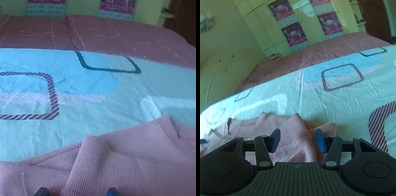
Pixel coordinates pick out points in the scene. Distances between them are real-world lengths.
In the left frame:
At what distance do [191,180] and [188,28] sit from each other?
3414 mm

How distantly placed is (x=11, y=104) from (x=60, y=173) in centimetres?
11.9

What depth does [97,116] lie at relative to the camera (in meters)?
0.251

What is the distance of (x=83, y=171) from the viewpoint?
16.1 centimetres

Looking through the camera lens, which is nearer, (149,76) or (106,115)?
(106,115)

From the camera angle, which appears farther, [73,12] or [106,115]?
[73,12]

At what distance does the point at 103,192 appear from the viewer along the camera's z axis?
0.499 ft

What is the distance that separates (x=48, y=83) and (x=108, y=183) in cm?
17.6

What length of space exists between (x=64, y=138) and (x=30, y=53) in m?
0.209

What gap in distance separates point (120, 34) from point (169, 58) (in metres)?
0.385

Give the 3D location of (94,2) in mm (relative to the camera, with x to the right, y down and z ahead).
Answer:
(-24, -1035, 2178)

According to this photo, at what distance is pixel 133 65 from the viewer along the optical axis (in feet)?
1.305

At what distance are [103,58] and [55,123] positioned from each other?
20.6cm

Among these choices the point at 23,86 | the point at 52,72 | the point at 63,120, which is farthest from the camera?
the point at 52,72

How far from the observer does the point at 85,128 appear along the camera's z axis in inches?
9.01

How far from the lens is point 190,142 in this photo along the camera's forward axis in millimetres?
247

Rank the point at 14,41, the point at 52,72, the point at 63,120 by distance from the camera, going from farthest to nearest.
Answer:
the point at 14,41, the point at 52,72, the point at 63,120

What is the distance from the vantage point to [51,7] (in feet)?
6.897

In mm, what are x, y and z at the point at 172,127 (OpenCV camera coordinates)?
(90, 33, 250)

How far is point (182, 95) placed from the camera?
34.8cm

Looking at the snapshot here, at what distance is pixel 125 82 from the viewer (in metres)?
0.336

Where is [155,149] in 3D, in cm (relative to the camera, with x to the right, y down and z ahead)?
(6.2, 5.3, 22.3)
